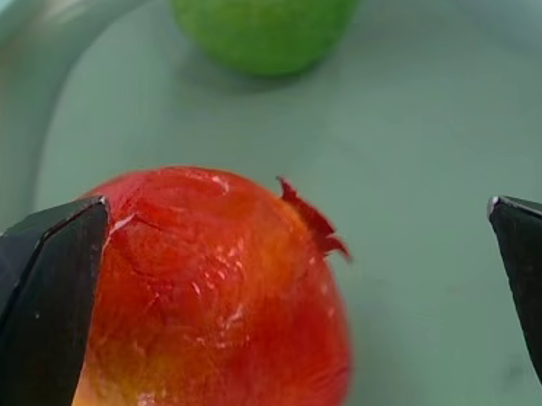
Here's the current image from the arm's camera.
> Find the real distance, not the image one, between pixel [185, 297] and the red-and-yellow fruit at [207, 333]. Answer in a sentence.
The distance separating pixel [185, 297] and the red-and-yellow fruit at [207, 333] is roughly 0.008 meters.
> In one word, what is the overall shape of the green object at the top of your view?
Round
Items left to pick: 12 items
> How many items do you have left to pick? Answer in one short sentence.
I have 12 items left to pick.
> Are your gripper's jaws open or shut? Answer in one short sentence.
My gripper's jaws are open.
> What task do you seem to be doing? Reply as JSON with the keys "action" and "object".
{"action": "reaching to grasp", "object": "red fruit"}
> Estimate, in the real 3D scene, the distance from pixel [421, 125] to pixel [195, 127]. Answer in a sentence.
Going straight from pixel [421, 125] to pixel [195, 127] covers 0.073 meters.
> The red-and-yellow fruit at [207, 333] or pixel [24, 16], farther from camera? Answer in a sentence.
When the red-and-yellow fruit at [207, 333] and pixel [24, 16] are compared by camera distance, the farther is pixel [24, 16].
